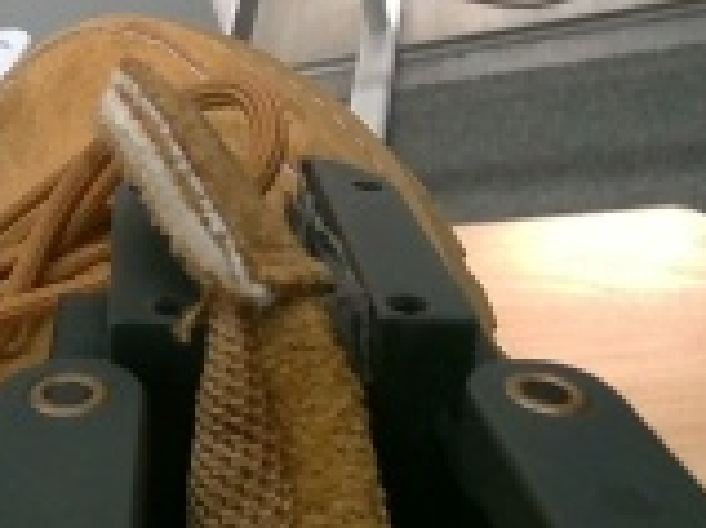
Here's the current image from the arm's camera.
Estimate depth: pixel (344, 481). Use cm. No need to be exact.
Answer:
7 centimeters
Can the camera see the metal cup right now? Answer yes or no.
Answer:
no
